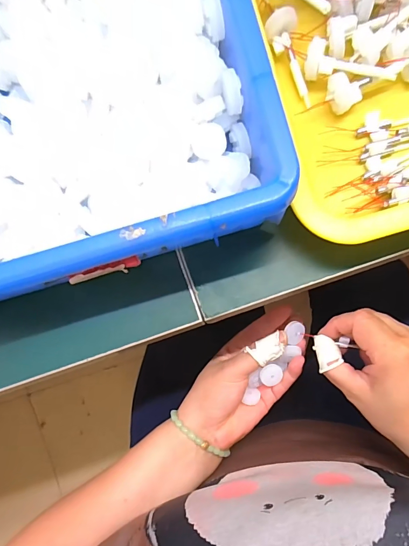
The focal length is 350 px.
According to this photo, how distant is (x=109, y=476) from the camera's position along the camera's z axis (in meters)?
0.284

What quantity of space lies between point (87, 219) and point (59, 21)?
0.112 meters

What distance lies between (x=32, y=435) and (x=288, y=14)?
104.6 centimetres

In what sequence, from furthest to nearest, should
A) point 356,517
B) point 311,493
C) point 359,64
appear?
1. point 359,64
2. point 311,493
3. point 356,517

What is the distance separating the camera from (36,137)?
252 mm

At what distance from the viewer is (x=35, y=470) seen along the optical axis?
3.018ft

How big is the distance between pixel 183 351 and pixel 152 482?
206 mm

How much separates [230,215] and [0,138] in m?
0.154

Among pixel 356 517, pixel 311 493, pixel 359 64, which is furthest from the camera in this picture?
pixel 359 64

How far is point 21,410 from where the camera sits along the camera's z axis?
0.962 m

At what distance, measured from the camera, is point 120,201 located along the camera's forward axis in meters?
0.240

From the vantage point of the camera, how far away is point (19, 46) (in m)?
0.260

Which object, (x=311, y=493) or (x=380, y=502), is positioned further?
(x=311, y=493)

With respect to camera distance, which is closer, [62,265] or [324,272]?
[62,265]

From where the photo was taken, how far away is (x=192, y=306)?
0.790ft

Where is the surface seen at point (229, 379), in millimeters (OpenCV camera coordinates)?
(22, 93, 291)

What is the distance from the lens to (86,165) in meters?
0.246

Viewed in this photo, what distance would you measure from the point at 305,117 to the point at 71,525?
35.0 cm

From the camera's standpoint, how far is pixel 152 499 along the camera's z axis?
10.53 inches

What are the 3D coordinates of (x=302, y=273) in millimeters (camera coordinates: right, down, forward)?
(68, 3, 239)

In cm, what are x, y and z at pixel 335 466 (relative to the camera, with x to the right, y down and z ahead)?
(10.8, 15.9, 24.8)

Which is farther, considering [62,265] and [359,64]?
[359,64]

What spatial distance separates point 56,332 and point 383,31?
27.8cm
